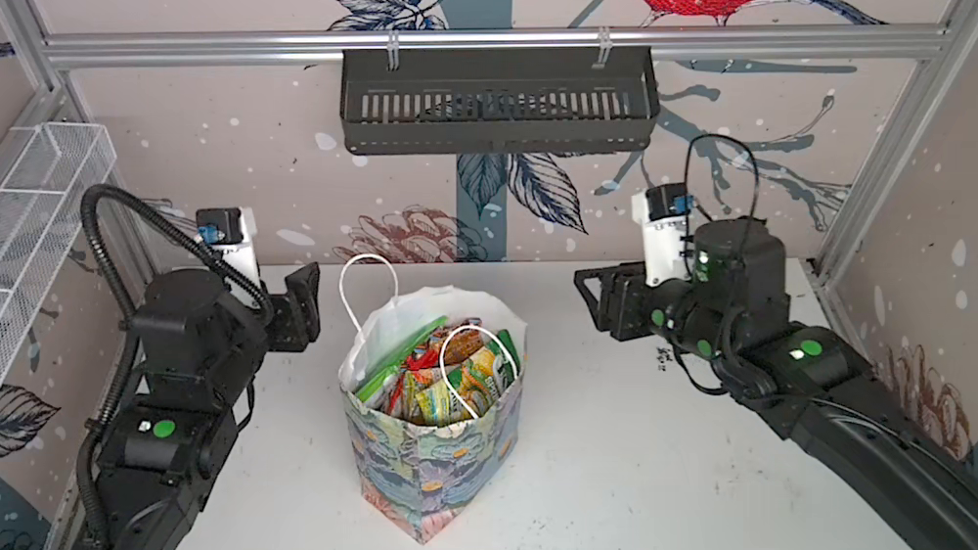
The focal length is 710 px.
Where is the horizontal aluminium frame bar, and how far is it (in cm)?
(349, 47), 93.2 cm
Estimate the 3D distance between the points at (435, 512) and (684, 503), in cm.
34.0
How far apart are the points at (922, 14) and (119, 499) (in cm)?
108.7
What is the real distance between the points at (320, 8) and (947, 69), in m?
0.845
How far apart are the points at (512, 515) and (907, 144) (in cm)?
79.1
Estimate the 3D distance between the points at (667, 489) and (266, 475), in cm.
55.2
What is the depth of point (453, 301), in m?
0.860
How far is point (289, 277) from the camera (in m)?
0.658
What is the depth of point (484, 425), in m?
0.747
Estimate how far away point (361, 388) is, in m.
0.824
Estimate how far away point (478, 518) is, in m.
0.937
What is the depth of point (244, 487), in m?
0.988
